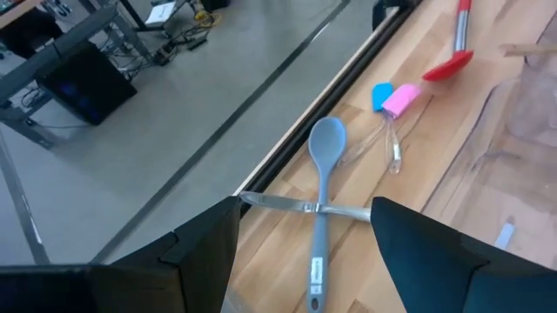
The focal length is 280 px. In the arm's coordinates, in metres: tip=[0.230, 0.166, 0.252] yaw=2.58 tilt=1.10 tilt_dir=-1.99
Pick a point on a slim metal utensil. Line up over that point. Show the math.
Slim metal utensil: at (300, 206)
Where the gripper would land: below the image
Offset right in the image ≈ -0.045 m
Offset up in the image ≈ 0.137 m
Image right, in the arm's axes = (cos(yaw), sin(yaw)) = (cos(2.58), sin(2.58)) = (-0.846, 0.533)
Image up, in the arm's axes = (-sin(yaw), cos(yaw)) = (-0.533, -0.846)
Move = offset right * image right + offset up * image up = -0.045 * (-0.846, 0.533) + 0.137 * (-0.533, -0.846) = (-0.035, -0.140) m
Goal = tip + move = (0.230, 0.166) + (-0.035, -0.140) = (0.195, 0.026) m
Distance to move = sqrt((-0.035)^2 + (-0.140)^2) = 0.144 m
Lined up before moving (within 0.02 m)? 0.144 >= 0.02, so no
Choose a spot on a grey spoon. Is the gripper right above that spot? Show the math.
Grey spoon: at (322, 163)
Where the gripper would land: below the image
Offset right in the image ≈ -0.012 m
Offset up in the image ≈ 0.203 m
Image right, in the arm's axes = (cos(yaw), sin(yaw)) = (cos(2.58), sin(2.58)) = (-0.846, 0.533)
Image up, in the arm's axes = (-sin(yaw), cos(yaw)) = (-0.533, -0.846)
Move = offset right * image right + offset up * image up = -0.012 * (-0.846, 0.533) + 0.203 * (-0.533, -0.846) = (-0.098, -0.178) m
Goal = tip + move = (0.230, 0.166) + (-0.098, -0.178) = (0.132, -0.012) m
Distance to move = sqrt((-0.098)^2 + (-0.178)^2) = 0.203 m
Lined up (within 0.02 m)? 0.203 >= 0.02, so no
